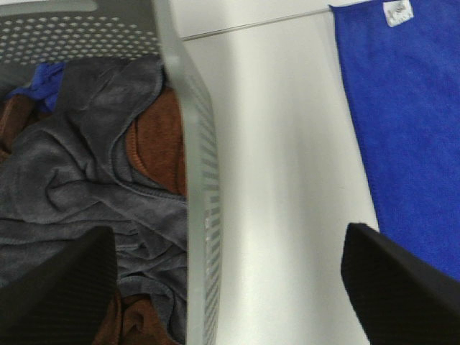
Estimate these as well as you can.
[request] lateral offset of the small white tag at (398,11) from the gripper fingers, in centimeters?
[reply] right by 18.1 centimeters
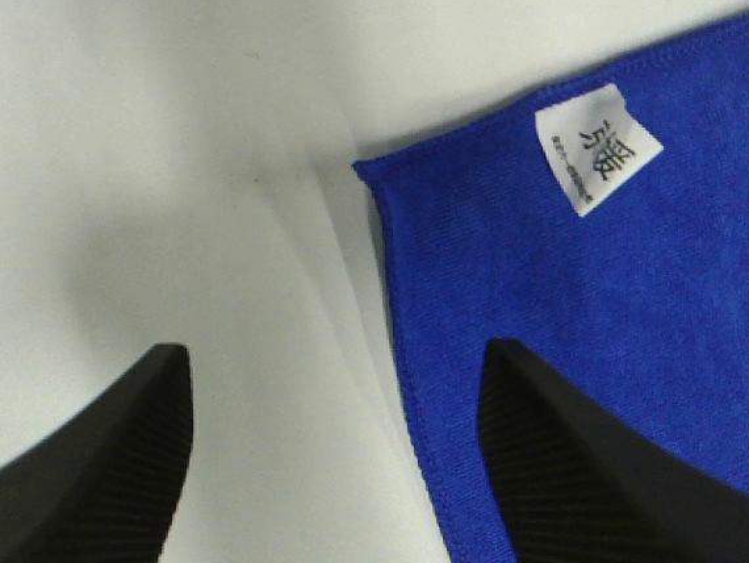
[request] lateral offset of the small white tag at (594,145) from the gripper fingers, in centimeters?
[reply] right by 7.6 centimeters
